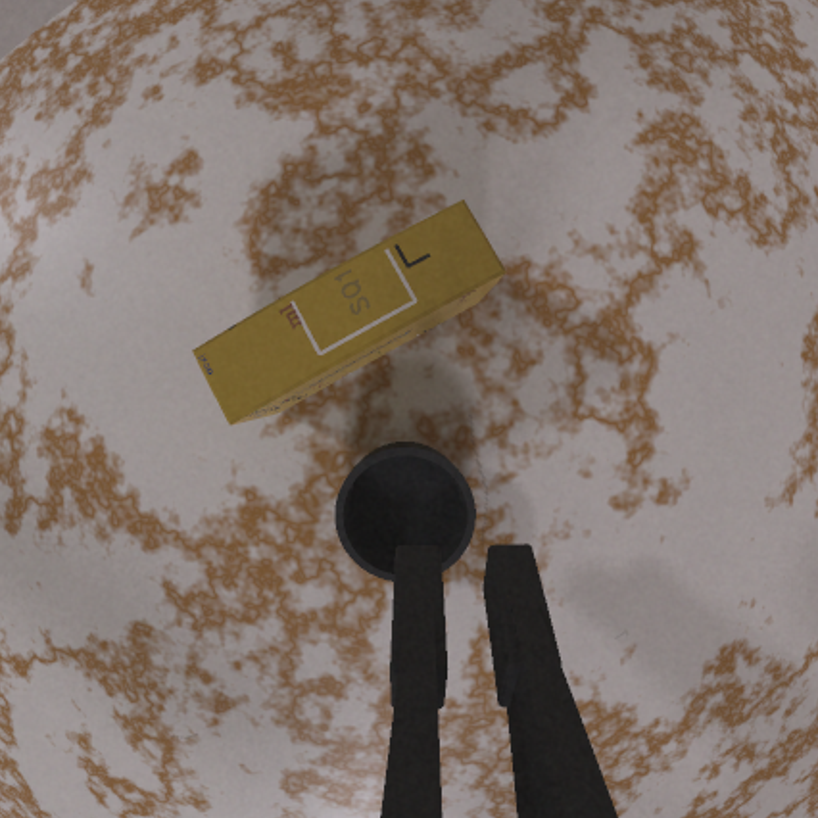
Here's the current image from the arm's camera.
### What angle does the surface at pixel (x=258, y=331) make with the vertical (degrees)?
90

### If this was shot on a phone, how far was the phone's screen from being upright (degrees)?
87

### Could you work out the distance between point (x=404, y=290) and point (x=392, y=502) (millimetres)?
63

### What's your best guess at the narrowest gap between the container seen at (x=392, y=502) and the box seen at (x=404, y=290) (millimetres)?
20

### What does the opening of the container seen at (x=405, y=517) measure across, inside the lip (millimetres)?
30

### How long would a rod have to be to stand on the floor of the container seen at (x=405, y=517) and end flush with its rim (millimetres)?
15

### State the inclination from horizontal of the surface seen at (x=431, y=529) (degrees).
0

